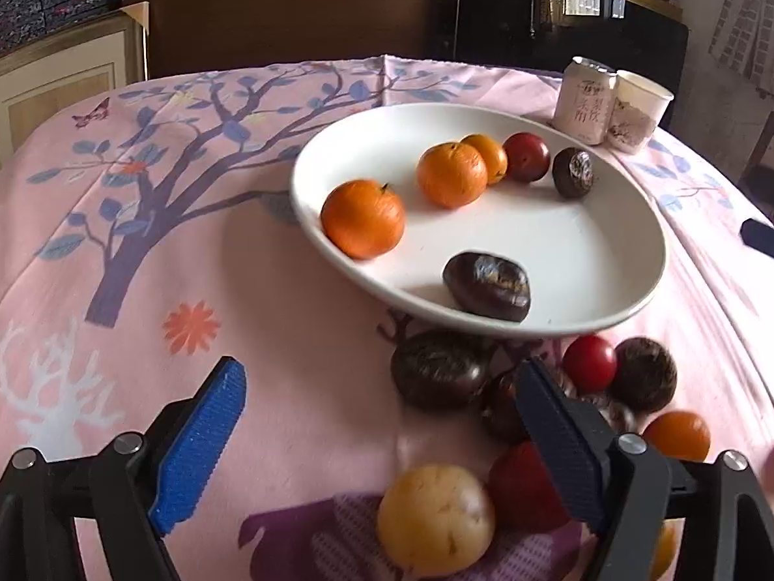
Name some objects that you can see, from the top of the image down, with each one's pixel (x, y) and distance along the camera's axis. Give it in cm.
1. paper cup: [641, 102]; 34.4 cm
2. small orange fruit: [493, 153]; 27.6 cm
3. dark round fruit: [529, 160]; 28.5 cm
4. dark round fruit: [573, 174]; 27.6 cm
5. small orange fruit: [450, 175]; 24.7 cm
6. small orange fruit: [365, 219]; 20.1 cm
7. white plate: [591, 263]; 23.8 cm
8. dark round fruit: [483, 284]; 18.5 cm
9. red cherry tomato: [590, 362]; 16.4 cm
10. dark round fruit: [437, 370]; 15.7 cm
11. dark round fruit: [645, 379]; 15.6 cm
12. dark round fruit: [501, 417]; 14.6 cm
13. small orange fruit: [681, 435]; 12.7 cm
14. red cherry tomato: [520, 488]; 11.7 cm
15. yellow potato: [433, 520]; 10.7 cm

